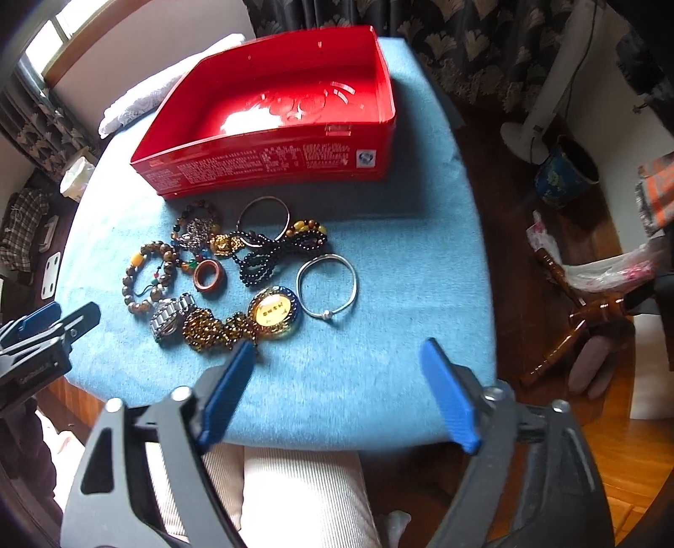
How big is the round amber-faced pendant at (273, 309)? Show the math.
Physical size ≈ 3.6 cm
Edges: (262, 291), (288, 332)
Size in pixels = √((288 − 262)² + (332 − 291)²) = 49 px
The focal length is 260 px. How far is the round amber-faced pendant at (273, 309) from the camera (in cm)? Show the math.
Distance = focal length × physical size / size in pixels = 260 × 3.6 / 49 = 19.1 cm
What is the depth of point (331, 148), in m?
0.18
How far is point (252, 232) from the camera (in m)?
0.20
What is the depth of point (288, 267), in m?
0.20
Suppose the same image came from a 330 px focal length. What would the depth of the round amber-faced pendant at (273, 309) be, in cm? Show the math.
Distance = focal length × physical size / size in pixels = 330 × 3.6 / 49 = 24.2 cm
